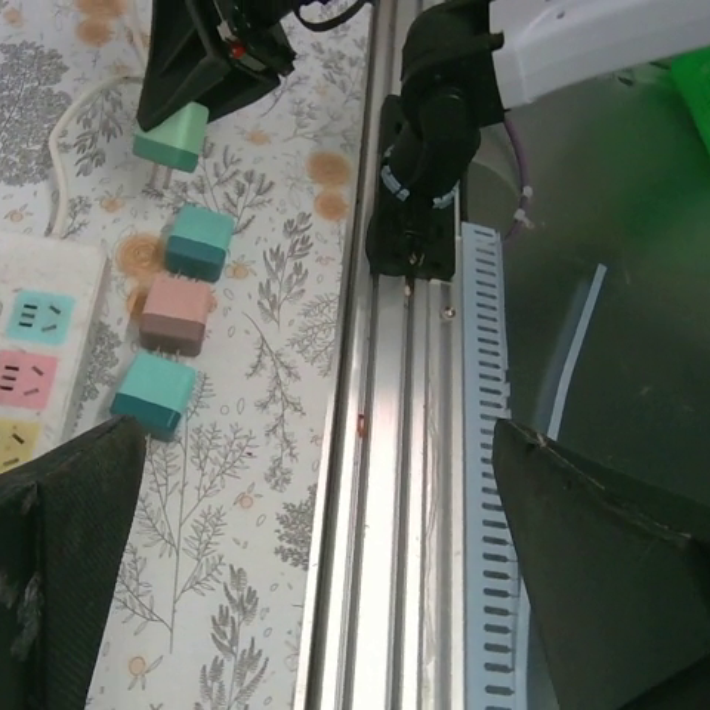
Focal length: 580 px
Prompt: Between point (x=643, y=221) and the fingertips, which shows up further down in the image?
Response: The fingertips are further down in the image.

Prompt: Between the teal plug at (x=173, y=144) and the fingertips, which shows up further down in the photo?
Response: The fingertips are further down in the photo.

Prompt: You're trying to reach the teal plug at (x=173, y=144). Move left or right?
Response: I'm going with left.

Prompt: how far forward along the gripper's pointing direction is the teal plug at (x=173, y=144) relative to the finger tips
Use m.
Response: I'd say 0.271 meters.

